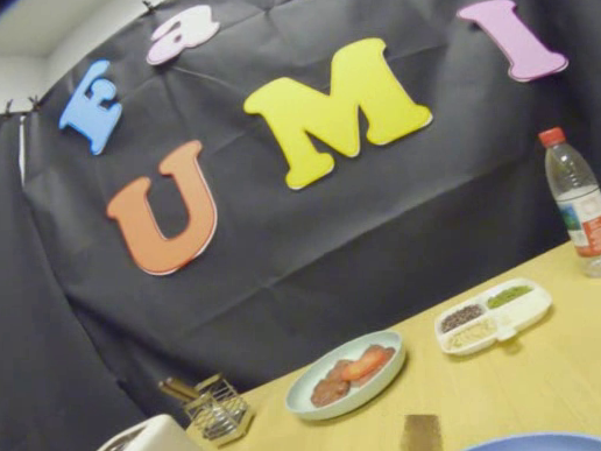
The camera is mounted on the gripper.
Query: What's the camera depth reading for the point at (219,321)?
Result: ~34.3 inches.
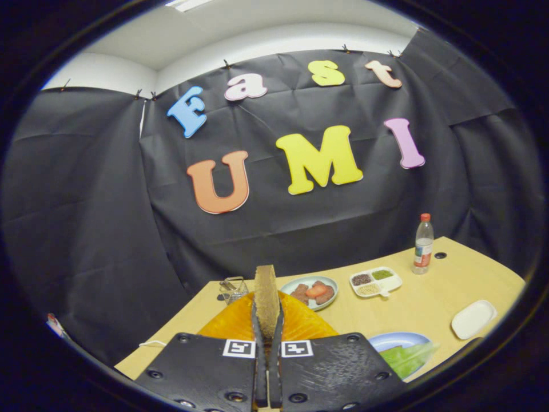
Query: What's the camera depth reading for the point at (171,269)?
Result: ~31.3 inches.
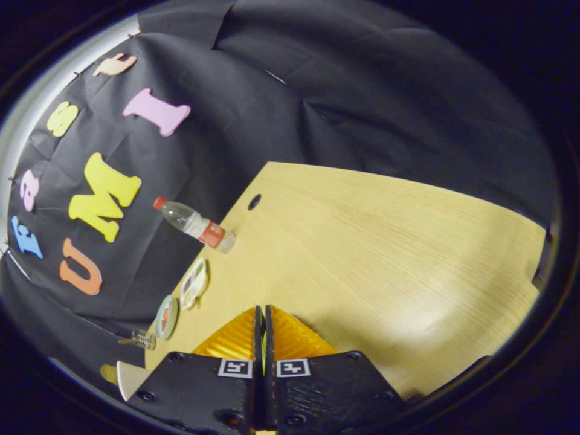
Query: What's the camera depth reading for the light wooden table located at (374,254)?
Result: ~7.3 inches.
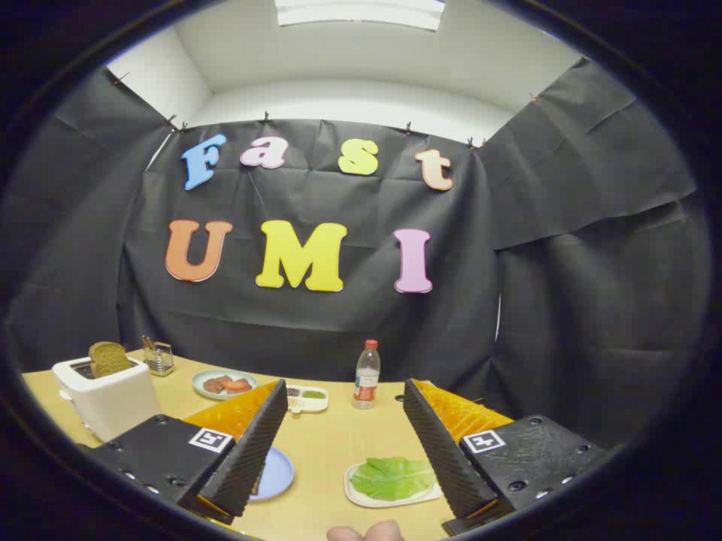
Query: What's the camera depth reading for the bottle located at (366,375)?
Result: ~22.2 inches.
